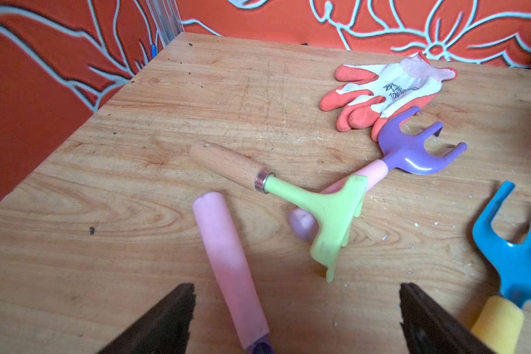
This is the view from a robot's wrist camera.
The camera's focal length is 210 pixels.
Q1. Determine whether the gripper is lined up with the pink handle at pixel [210, 209] to a tolerance of 40 mm.
A1. No

